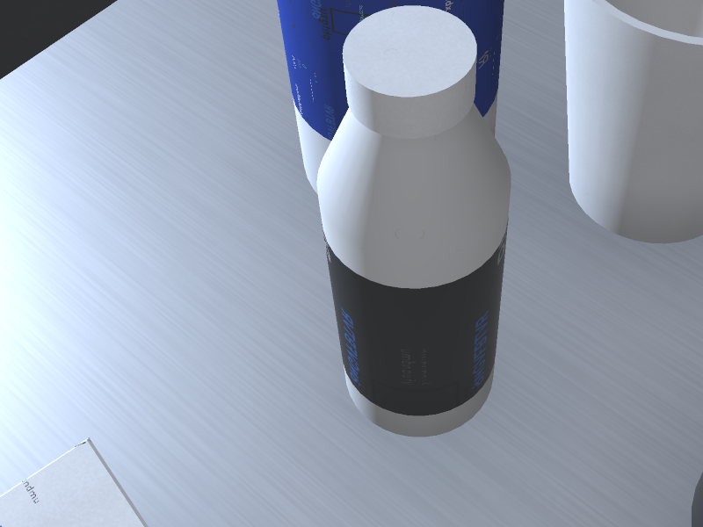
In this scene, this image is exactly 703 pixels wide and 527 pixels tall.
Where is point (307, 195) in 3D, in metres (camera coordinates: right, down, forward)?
(-0.017, -0.027, 0.384)

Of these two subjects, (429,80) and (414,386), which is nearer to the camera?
(429,80)

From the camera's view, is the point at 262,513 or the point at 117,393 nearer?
the point at 262,513

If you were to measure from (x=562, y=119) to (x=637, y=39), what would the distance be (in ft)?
0.400

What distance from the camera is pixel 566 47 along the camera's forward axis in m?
0.322

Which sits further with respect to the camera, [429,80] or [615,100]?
[615,100]

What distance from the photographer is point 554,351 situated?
33.5 cm

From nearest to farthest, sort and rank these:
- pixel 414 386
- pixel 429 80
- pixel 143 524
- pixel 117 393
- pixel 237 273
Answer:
pixel 429 80, pixel 143 524, pixel 414 386, pixel 117 393, pixel 237 273

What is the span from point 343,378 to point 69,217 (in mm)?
132

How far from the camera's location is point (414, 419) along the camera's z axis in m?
0.310

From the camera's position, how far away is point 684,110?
292mm

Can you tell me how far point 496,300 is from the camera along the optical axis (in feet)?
0.922

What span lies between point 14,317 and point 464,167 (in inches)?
7.91

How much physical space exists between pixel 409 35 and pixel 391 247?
0.051m

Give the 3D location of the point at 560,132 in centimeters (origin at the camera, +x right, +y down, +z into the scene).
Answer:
(8.4, -5.3, 39.4)

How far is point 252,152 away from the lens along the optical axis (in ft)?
1.310

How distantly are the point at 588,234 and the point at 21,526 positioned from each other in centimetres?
22.1

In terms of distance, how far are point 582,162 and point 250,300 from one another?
128 millimetres

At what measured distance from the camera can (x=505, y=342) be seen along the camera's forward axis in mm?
338

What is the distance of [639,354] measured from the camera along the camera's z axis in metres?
0.332

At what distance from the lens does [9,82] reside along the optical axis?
435mm

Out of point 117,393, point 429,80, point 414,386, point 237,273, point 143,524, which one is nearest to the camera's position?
point 429,80

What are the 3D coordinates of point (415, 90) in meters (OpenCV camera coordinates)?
(0.014, -0.037, 0.212)
